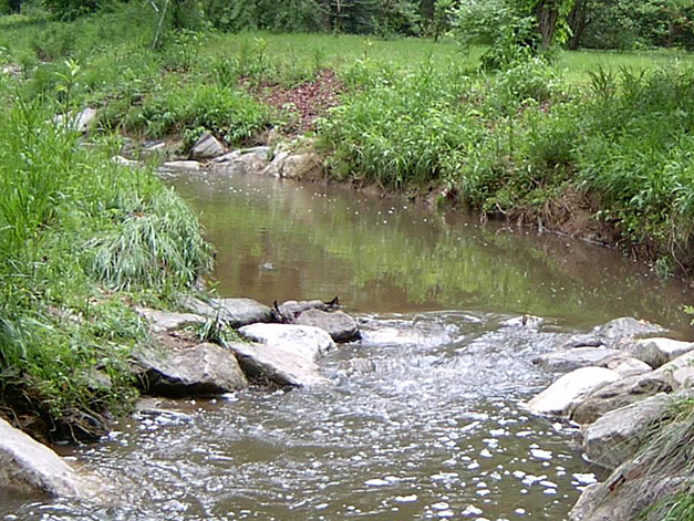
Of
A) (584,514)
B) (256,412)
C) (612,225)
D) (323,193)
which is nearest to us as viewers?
(584,514)

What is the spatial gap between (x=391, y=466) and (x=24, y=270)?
7.21 ft

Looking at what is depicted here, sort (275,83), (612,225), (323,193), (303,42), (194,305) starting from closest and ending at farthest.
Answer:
(194,305) → (612,225) → (323,193) → (275,83) → (303,42)

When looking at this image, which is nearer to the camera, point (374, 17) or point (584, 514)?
point (584, 514)

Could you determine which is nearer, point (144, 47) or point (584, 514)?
point (584, 514)

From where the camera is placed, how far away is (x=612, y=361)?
22.2 feet

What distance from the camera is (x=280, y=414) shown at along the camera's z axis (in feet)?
20.4

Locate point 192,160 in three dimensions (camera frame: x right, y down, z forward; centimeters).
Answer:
(-217, -145, 1624)

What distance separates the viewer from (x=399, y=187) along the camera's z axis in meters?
13.7

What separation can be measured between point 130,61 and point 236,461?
15426 mm

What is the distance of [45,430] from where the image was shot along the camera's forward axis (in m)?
5.85

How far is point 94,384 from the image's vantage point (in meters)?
6.11

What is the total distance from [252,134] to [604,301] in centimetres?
892

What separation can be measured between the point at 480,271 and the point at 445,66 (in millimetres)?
7808

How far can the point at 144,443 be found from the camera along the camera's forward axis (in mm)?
5839

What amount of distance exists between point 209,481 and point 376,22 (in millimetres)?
21028

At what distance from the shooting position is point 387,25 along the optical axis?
25235mm

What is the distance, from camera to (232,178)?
14.8 m

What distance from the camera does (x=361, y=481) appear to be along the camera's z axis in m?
5.26

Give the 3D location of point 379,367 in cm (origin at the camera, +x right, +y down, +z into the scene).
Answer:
(21, 66, 710)

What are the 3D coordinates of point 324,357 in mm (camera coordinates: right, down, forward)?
(-126, 617, 7362)

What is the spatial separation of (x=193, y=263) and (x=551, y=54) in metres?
9.09

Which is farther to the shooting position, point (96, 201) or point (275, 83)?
point (275, 83)
